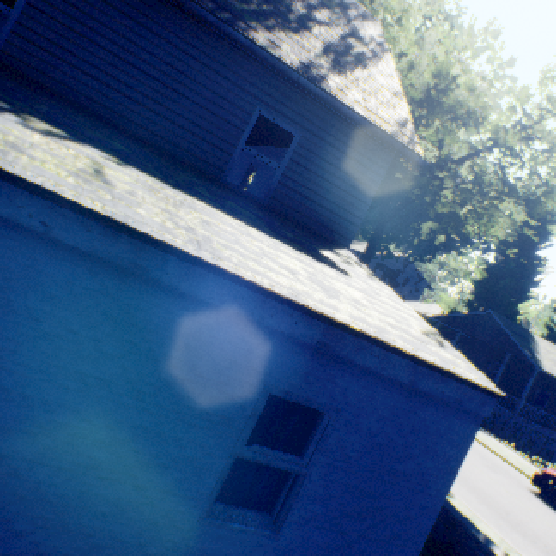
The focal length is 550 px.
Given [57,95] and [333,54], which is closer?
[57,95]

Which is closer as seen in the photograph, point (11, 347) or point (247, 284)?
point (11, 347)

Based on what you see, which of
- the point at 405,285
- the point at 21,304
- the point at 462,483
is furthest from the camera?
the point at 405,285

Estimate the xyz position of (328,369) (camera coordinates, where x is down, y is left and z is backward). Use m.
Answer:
(0.98, -0.56, -6.02)

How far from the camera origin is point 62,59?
347 inches

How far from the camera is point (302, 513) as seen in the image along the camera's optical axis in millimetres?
6327

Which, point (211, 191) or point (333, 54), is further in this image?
point (333, 54)

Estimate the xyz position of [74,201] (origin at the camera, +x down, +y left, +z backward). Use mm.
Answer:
(-639, 1645, -4560)

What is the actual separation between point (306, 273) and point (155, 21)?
5391 millimetres

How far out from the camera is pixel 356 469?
255 inches

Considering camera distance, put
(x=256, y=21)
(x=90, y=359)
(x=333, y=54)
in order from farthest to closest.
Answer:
1. (x=333, y=54)
2. (x=256, y=21)
3. (x=90, y=359)

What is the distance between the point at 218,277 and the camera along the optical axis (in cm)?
526

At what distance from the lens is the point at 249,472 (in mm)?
6376

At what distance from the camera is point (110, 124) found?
9150mm

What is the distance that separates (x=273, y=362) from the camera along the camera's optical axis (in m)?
5.75

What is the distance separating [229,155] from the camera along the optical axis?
10.1m

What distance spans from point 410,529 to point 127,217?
17.0ft

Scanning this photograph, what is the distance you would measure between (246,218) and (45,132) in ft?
9.83

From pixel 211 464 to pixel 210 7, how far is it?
7.41m

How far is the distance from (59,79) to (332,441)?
7.00 meters

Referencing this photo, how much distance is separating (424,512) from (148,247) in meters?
4.87

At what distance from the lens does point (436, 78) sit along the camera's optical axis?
18.2 metres

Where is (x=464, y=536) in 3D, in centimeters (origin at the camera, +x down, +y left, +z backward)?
(479, -351, -1040)
